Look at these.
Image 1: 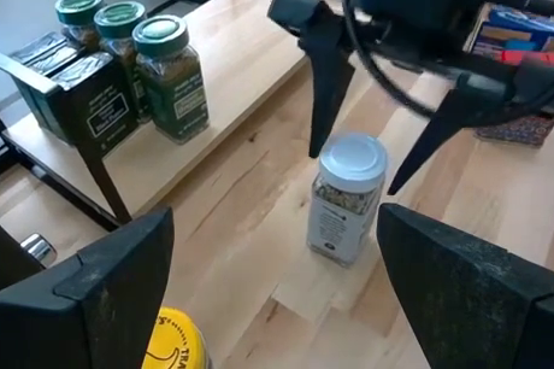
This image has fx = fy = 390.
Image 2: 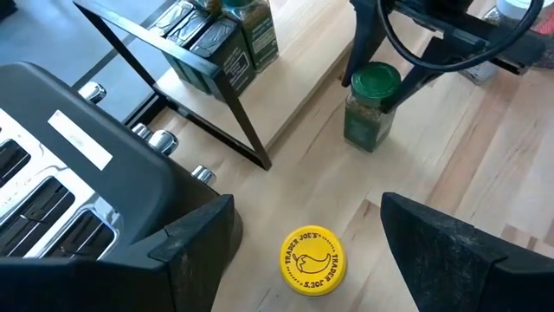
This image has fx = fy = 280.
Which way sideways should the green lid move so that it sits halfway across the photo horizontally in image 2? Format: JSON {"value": "left"}
